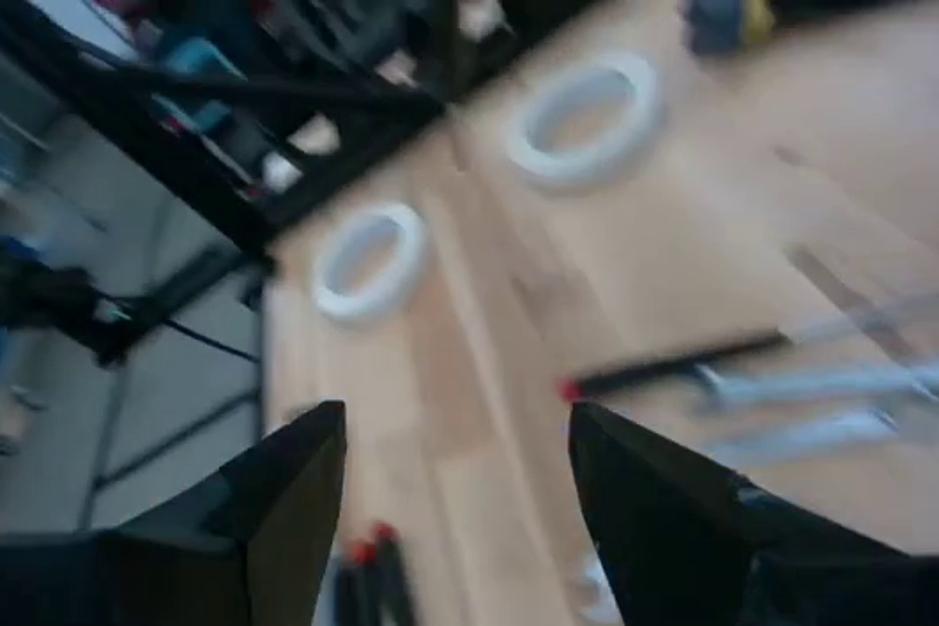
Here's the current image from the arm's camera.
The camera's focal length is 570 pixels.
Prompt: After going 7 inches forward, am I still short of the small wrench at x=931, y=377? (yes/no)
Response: No.

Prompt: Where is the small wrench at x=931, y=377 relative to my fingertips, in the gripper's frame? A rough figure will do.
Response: Right by 8 inches, down by 2 inches, forward by 4 inches.

